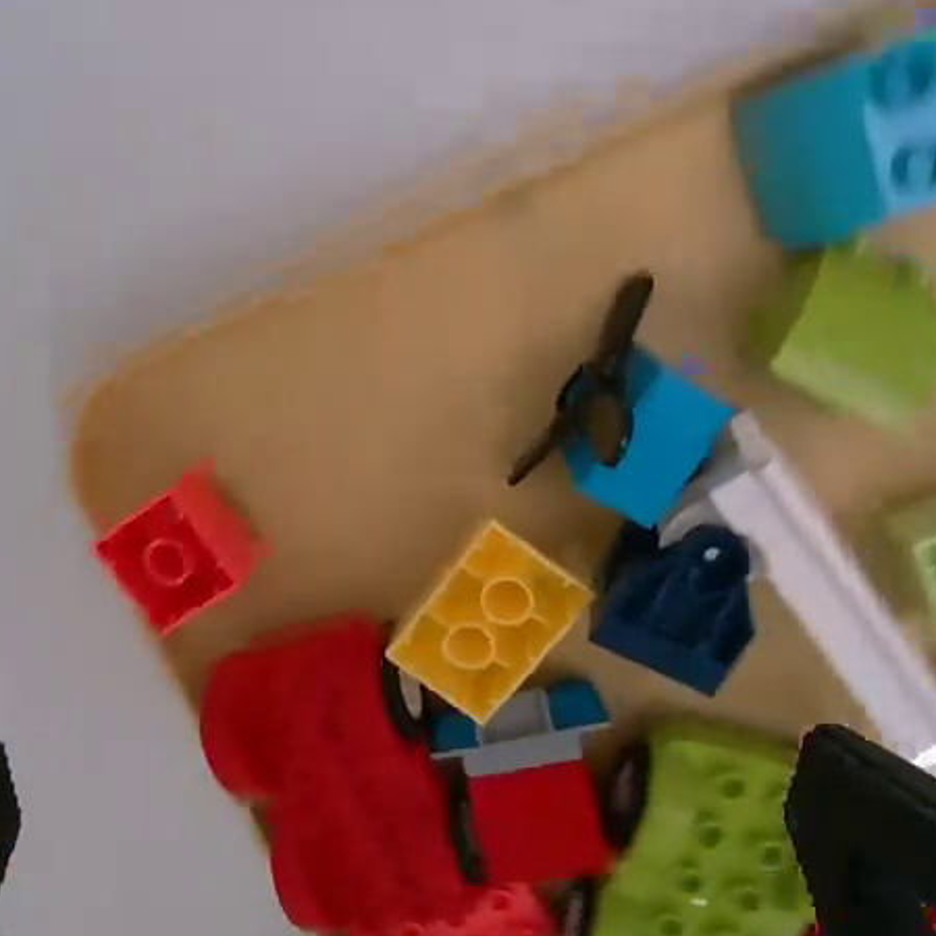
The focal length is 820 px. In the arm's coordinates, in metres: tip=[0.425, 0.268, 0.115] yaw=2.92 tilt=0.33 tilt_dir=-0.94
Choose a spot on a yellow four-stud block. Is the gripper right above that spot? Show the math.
Yellow four-stud block: pixel (487, 622)
Where the gripper would land: (525, 492)
Gap right in the picture ~ -0.007 m
Gap up in the picture ~ -0.030 m
Picture right, in the arm's axes = (cos(yaw), sin(yaw)) = (cos(2.92), sin(2.92)) = (-0.976, 0.220)
Picture up, in the arm's axes = (-sin(yaw), cos(yaw)) = (-0.220, -0.976)
Move = gap right * picture right + gap up * picture up = -0.007 * (-0.976, 0.220) + (-0.030) * (-0.220, -0.976) = (0.013, 0.028) m
Goal = tip + move = (0.425, 0.268) + (0.013, 0.028) = (0.438, 0.296) m
Length of the move = sqrt(0.013**2 + 0.028**2) = 0.031 m
Lined up (within 0.02 m)? 0.031 >= 0.02, so no
